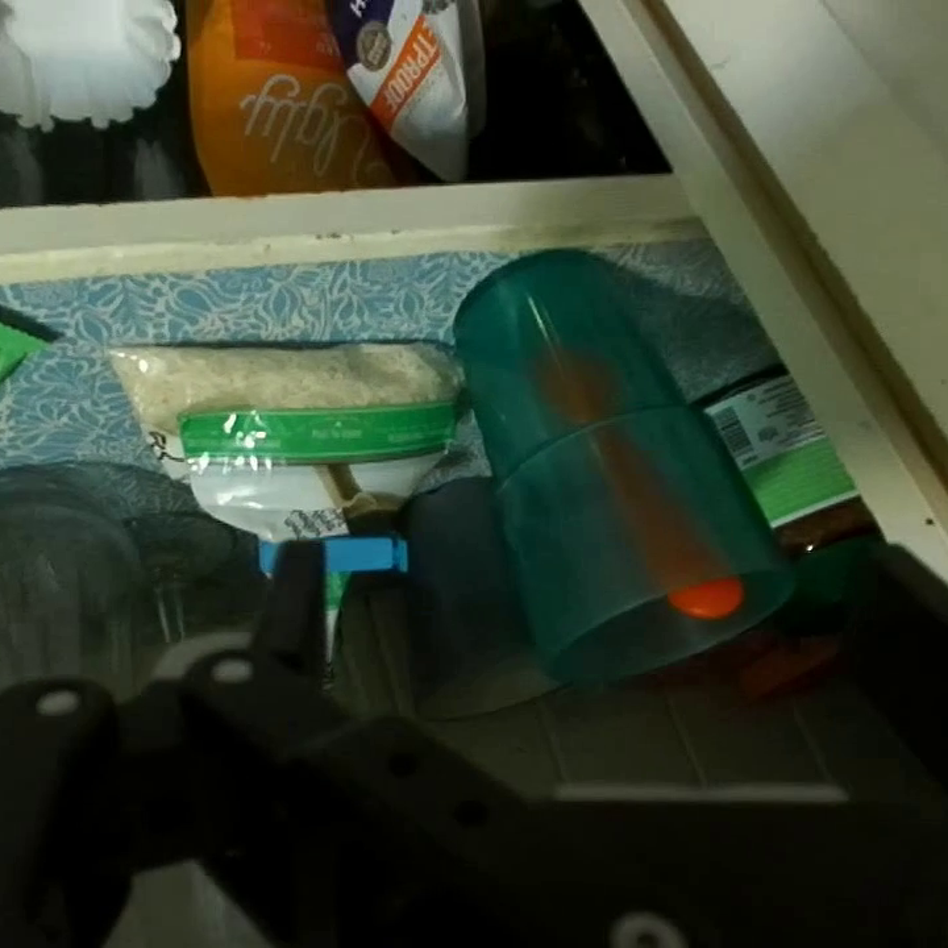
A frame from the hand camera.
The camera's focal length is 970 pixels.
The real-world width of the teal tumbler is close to 75 mm.
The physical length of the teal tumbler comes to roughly 156 mm.
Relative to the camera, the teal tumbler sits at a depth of 286 mm.
